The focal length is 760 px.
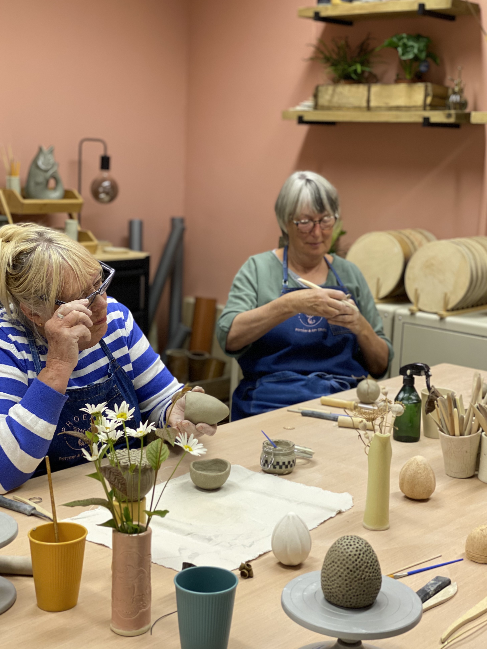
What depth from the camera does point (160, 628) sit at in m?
1.12

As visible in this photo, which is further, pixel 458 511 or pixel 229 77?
pixel 229 77

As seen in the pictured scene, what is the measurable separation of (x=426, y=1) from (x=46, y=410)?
285cm

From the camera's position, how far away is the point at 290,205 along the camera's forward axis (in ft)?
8.85

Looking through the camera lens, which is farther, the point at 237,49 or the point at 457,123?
the point at 237,49

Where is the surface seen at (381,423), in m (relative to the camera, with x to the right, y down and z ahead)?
(0.27, 0.19, 1.49)

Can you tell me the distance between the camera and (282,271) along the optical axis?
2.78 m

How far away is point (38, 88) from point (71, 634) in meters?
3.74

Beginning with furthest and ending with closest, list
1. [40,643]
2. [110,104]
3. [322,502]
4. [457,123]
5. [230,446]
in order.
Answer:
[110,104] > [457,123] > [230,446] > [322,502] > [40,643]

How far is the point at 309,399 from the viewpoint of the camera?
8.31 feet

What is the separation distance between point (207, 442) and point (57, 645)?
87cm

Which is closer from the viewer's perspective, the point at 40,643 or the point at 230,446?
the point at 40,643

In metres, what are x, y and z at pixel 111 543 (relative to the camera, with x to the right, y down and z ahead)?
(-0.23, 0.39, 1.34)

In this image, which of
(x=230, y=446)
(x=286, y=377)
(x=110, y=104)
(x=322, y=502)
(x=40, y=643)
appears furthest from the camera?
(x=110, y=104)

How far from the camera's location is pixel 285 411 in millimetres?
2189

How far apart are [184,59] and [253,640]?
4508 millimetres

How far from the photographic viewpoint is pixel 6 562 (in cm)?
126

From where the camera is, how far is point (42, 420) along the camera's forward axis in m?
1.52

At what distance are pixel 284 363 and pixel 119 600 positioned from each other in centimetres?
163

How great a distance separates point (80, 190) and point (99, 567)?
11.7 ft

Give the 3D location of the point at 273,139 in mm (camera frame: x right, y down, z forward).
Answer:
(185, -1127, 4627)

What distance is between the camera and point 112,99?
4.64m

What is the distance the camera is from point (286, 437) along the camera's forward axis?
1.96 m
